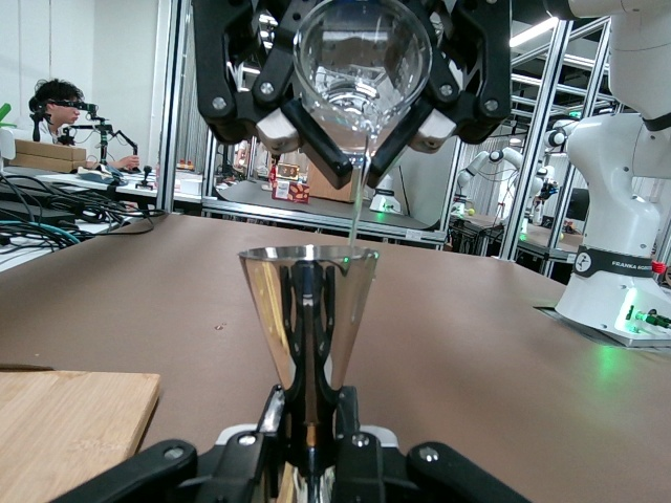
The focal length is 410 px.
(1) Where along the depth axis is the spot at [201, 451], counting from the camera?
(A) 28.9cm
(B) 40.9cm
(C) 57.9cm
Solution: (A) 28.9cm
(2) How much farther away does the spot at [181, 301] sit than the spot at [211, 414]?
(A) 23.5cm
(B) 10.7cm
Solution: (A) 23.5cm
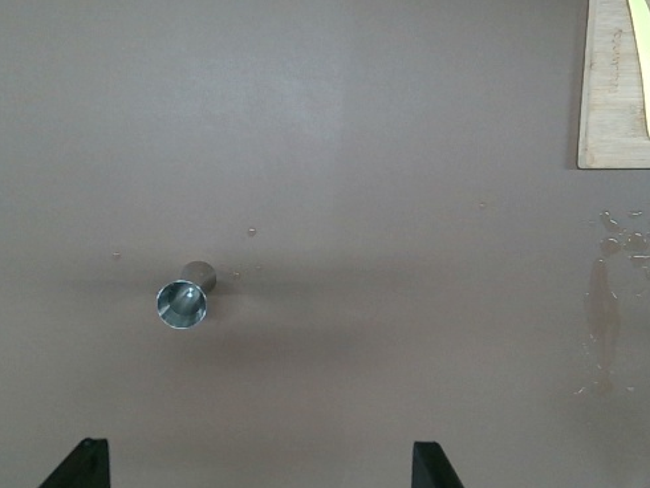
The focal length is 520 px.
(3) Where along the depth axis is the spot at [602, 256], counting from the camera?
(A) 43.8cm
(B) 64.2cm
(C) 94.2cm
Solution: (B) 64.2cm
(4) How much farther away does the spot at [324, 447] sit than the small metal cup @ [185, 303]?
(A) 8.7cm
(B) 3.6cm
(C) 13.6cm
(D) 5.6cm
Solution: (C) 13.6cm
